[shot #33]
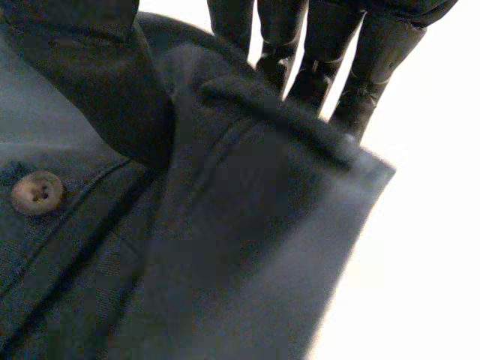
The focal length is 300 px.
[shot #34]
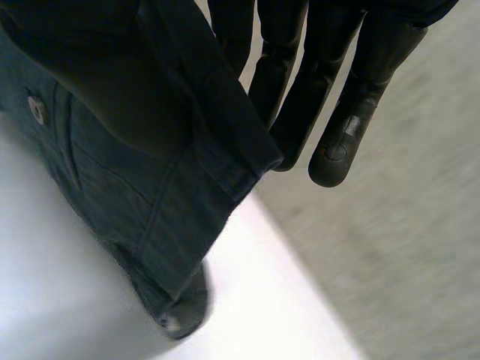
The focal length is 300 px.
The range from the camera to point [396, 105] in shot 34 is 62 cm.
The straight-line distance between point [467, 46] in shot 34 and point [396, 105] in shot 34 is 15 cm.
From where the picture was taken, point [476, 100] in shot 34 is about 55 cm away.
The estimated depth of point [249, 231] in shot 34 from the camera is 67 cm.
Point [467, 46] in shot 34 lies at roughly 56 cm from the camera.
